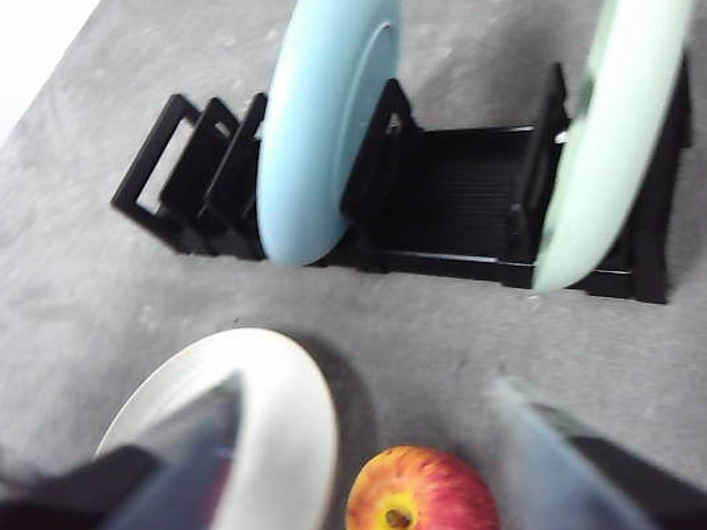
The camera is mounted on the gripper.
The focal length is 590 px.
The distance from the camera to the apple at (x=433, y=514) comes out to ten inches.
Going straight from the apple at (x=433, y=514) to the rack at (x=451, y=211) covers nine inches.
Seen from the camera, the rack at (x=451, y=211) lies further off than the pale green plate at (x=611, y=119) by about eight inches.
